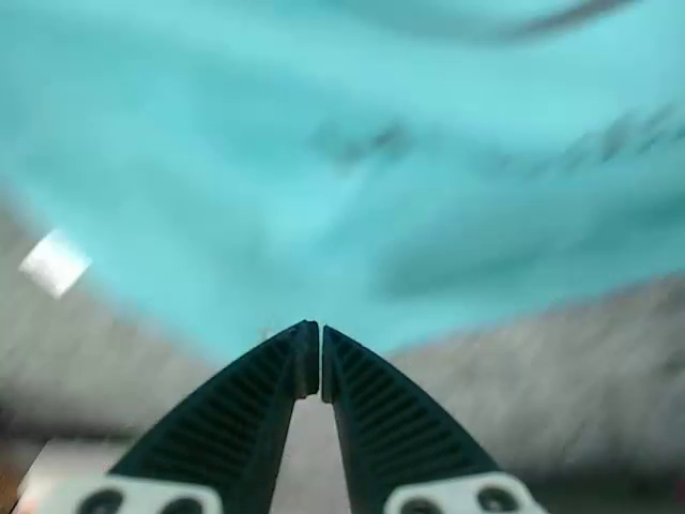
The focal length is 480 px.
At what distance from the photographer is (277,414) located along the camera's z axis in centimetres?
10.1

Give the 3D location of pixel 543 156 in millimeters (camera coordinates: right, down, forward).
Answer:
(48, -26, 123)

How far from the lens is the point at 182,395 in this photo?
0.670 feet

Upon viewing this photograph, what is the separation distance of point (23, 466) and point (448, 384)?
0.236 metres

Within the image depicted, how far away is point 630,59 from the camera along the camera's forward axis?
4.24 inches

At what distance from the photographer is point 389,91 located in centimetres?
11.9

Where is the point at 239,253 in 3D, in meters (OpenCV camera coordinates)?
(-0.037, -0.001, 0.156)

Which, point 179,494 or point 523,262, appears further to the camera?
point 523,262

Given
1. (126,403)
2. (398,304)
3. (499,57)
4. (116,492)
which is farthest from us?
(126,403)

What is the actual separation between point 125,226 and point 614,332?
0.522 ft

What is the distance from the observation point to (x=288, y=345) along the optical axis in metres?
0.120

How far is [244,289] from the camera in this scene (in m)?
0.164

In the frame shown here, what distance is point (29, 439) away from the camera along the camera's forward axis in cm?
24.1

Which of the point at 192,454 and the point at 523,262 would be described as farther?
the point at 523,262

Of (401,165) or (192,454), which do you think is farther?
(401,165)

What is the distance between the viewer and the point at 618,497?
176 millimetres

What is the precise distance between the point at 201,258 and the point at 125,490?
0.096 meters

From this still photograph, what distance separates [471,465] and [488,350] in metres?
0.086

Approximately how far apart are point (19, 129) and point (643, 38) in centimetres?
16.5

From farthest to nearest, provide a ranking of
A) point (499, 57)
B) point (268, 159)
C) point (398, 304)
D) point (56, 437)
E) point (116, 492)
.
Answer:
point (56, 437), point (398, 304), point (268, 159), point (499, 57), point (116, 492)

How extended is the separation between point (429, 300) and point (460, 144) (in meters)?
0.053

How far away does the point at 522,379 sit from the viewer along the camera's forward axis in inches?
6.67

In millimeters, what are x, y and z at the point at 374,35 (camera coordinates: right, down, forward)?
(5, -52, 113)
